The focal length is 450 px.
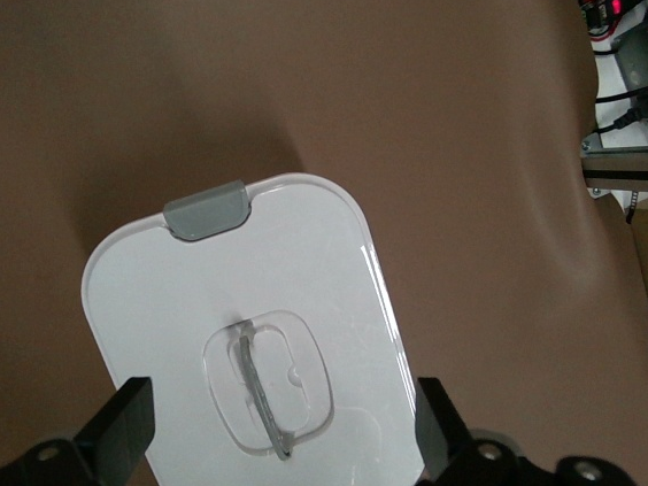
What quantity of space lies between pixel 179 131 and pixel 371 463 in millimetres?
395

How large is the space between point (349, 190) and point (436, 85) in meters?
0.156

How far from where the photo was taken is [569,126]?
1.771 feet

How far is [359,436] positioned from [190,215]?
25.9 centimetres

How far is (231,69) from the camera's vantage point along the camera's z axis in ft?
1.570

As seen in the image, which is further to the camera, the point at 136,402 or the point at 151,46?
the point at 151,46

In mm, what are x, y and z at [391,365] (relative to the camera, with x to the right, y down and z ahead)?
(62, 114, 414)

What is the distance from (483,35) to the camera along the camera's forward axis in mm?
510

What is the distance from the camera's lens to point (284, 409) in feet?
1.348

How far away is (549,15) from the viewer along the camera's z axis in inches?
20.39

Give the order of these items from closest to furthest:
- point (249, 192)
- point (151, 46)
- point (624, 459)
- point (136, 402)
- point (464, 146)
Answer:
point (136, 402) → point (249, 192) → point (151, 46) → point (464, 146) → point (624, 459)

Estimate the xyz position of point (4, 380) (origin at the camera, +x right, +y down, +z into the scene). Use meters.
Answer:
(-0.367, 0.158, 0.499)

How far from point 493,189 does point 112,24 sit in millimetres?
466

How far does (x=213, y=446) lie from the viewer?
403 millimetres

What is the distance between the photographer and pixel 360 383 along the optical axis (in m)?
0.414

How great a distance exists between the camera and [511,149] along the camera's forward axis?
0.538 m

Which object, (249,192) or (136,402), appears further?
(249,192)

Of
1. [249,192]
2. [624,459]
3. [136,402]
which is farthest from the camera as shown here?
[624,459]

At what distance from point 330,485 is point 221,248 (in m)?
0.253

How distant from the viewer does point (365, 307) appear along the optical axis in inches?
15.73

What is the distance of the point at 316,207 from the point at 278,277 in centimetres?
6.8

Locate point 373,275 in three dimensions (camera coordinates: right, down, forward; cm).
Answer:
(4.4, 2.8, 39.4)
